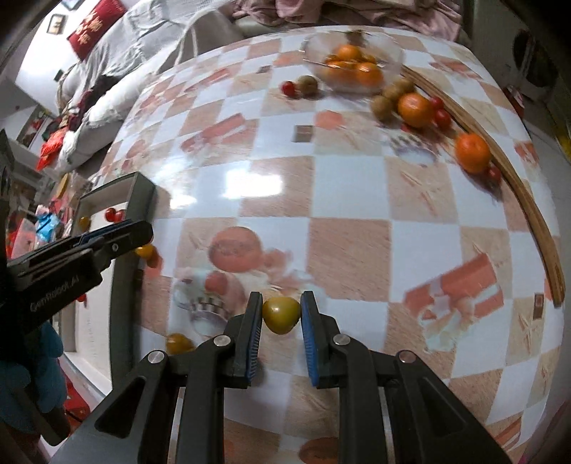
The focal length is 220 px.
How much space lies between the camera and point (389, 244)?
0.508 feet

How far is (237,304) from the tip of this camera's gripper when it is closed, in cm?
6.1

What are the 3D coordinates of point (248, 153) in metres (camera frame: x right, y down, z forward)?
(-0.034, -0.095, 0.217)

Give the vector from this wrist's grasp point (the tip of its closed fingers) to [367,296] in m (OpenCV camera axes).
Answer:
(0.063, 0.003, 0.021)

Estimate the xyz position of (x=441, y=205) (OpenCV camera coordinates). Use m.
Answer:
(0.138, -0.032, 0.148)

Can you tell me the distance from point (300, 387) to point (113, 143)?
0.571 metres

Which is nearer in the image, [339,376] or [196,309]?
[339,376]

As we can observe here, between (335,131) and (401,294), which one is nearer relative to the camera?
(401,294)

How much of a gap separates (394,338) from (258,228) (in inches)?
5.61

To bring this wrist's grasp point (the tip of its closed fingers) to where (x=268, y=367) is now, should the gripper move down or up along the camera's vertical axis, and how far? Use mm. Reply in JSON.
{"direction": "down", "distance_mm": 62}

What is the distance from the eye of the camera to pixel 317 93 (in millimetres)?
217

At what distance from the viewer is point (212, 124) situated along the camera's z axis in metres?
0.251

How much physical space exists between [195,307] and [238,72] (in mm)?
355

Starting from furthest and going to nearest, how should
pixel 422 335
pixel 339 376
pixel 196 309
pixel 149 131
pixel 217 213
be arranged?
pixel 149 131
pixel 217 213
pixel 196 309
pixel 422 335
pixel 339 376

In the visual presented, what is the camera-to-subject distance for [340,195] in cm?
17.6

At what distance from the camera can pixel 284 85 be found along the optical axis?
0.214m

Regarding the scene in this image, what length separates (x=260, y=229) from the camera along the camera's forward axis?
0.188 m

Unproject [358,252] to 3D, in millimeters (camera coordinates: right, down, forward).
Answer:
(60, 6, 161)

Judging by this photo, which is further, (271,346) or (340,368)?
(271,346)

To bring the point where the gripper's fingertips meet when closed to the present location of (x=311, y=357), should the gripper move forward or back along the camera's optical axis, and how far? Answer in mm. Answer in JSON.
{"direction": "back", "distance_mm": 57}

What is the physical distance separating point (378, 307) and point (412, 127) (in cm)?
18.1

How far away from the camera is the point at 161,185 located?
24.6 cm

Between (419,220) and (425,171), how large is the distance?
5.0 cm

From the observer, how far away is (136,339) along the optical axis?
198mm

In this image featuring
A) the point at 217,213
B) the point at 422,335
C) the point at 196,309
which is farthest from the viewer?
the point at 217,213

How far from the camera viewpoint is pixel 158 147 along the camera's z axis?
0.276m

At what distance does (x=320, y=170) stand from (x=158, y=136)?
0.275 m
